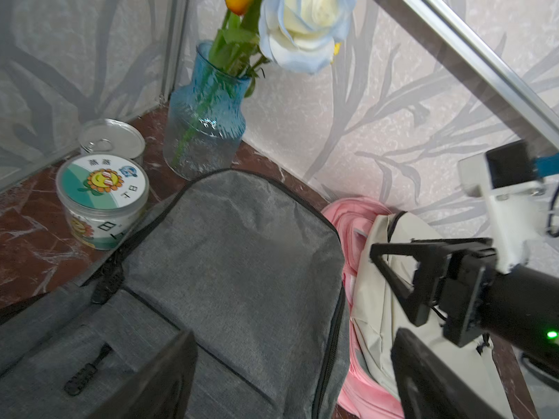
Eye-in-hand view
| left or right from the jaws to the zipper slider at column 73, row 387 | Left. |
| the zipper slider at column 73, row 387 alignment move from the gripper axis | 7.4 inches left, 5.1 inches down. |
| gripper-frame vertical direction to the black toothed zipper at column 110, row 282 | Down. |
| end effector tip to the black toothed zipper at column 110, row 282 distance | 10.4 inches. |
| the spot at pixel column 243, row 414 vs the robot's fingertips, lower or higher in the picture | Lower. |
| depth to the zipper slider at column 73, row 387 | 7.9 inches. |
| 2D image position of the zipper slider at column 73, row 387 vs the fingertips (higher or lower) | Lower. |
